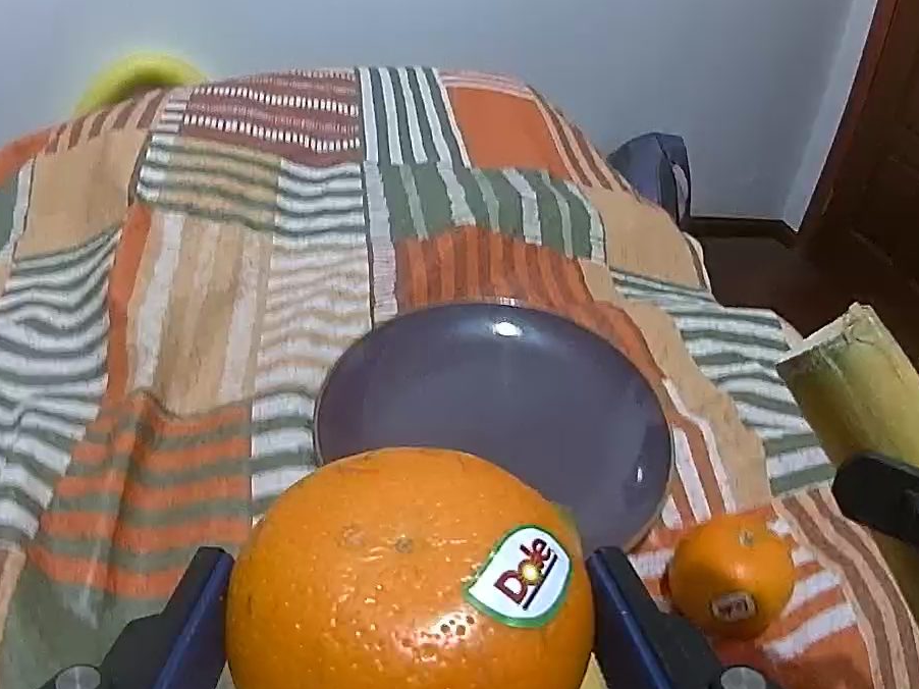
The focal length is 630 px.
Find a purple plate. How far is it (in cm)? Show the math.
Position in the image: (522, 388)
Opposite edges: (342, 355), (670, 466)
Size in pixels = √((670 − 342)² + (466 − 355)²) = 346 px
True size ≈ 19.4 cm
Depth = focal length × true size ÷ size in pixels = 630 × 19.4 ÷ 346 = 35.3 cm
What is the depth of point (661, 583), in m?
0.280
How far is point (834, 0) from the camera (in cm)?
137.9
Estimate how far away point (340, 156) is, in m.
0.554
